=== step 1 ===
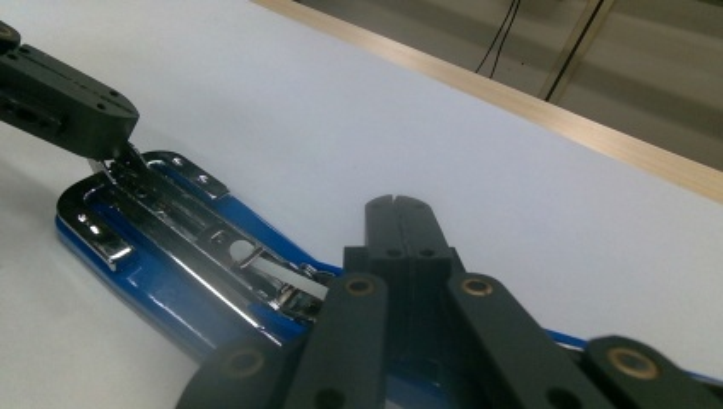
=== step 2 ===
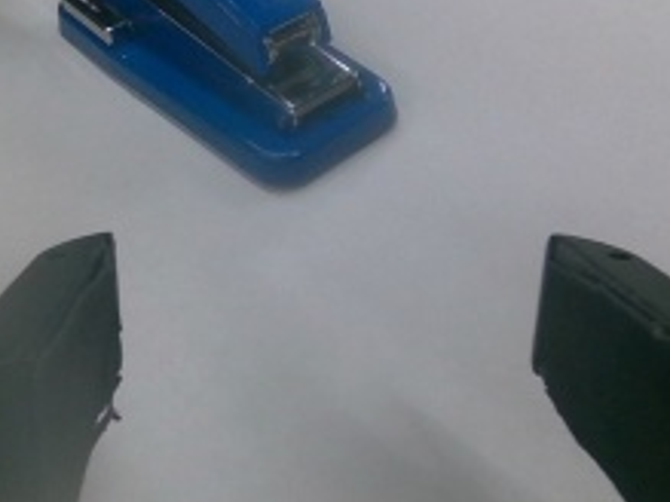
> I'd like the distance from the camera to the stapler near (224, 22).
17.8 centimetres
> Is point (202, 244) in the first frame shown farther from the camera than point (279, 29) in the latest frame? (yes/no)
No
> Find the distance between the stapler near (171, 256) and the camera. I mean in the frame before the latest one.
12.8 centimetres
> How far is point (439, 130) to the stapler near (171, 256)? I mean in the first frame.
18.5 centimetres
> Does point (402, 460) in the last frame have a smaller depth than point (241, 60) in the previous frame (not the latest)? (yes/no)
Yes
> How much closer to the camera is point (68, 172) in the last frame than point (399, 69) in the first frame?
12.4 centimetres
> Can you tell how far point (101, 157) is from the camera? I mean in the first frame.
13.8 centimetres
